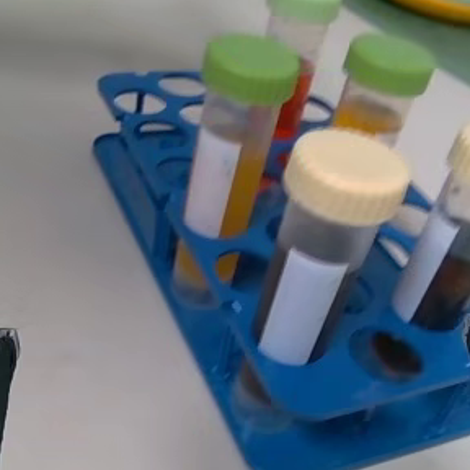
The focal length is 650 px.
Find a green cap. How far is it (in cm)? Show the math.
Location: (382, 62)
Endpoints: (348, 52), (429, 76)
Size in pixels = √((429 − 348)² + (76 − 52)²) = 84 px
True size ≈ 3.3 cm
Distance from the camera = focal length × true size ÷ size in pixels = 650 × 3.3 ÷ 84 = 25.5 cm
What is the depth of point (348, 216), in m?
0.178
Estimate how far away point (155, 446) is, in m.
0.241
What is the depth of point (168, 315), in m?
0.293
